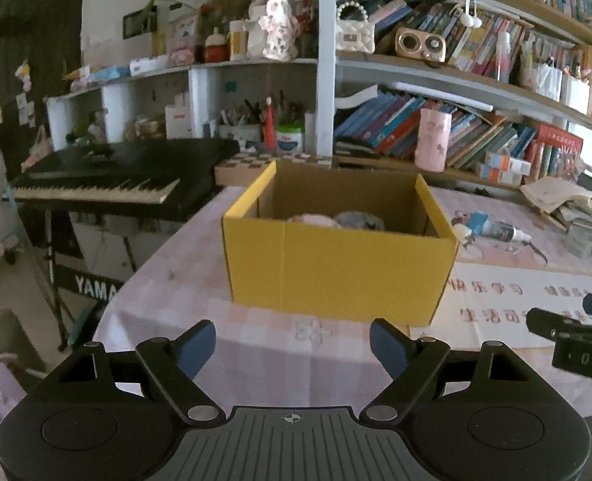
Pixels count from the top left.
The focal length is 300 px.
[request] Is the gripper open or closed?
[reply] Open.
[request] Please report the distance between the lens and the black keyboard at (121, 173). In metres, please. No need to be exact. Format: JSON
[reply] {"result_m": 0.72}
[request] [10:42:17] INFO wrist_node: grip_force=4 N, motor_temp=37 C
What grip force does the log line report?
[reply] The log line reports a grip force of 4 N.
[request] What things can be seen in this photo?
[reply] There is an open box, a table with a patterned cloth, a Yamaha keyboard on a stand, shelves of books and ornaments, and a black gripper.
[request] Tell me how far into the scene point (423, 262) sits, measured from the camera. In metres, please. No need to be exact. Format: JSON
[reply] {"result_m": 0.28}
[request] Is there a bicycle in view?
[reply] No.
